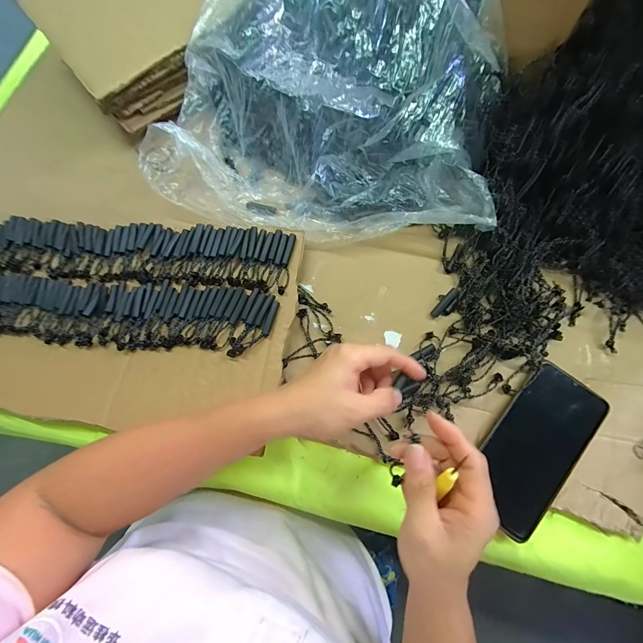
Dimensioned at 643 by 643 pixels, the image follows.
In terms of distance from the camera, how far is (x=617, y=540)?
29.8 cm

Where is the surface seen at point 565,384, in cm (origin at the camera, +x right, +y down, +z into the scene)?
(24.7, 6.4, 32.0)

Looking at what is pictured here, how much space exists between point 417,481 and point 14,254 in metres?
0.533

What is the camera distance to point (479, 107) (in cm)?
34.0

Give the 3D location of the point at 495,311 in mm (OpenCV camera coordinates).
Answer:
(186, -11, 338)

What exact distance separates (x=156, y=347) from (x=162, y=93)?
0.368 meters

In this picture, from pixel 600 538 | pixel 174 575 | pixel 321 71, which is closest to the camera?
pixel 174 575

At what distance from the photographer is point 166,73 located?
16.86 inches

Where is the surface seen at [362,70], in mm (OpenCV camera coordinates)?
(48, -295, 372)

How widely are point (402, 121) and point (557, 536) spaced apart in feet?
1.451

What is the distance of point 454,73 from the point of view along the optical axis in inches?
12.68

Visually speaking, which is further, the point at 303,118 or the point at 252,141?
the point at 252,141

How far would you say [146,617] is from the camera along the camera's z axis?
0.178 metres

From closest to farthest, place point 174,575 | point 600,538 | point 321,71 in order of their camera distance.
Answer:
point 174,575 < point 600,538 < point 321,71

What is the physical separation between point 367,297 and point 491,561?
0.960 ft

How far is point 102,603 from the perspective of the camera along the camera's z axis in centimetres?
17.4

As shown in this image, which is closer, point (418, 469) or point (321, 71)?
point (418, 469)

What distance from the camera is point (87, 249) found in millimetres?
394

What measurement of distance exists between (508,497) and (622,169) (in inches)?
13.01

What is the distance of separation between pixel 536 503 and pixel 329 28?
1.847ft

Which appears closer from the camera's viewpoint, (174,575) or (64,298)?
(174,575)

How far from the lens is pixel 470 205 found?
34.5 centimetres

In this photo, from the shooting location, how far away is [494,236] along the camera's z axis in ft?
1.145
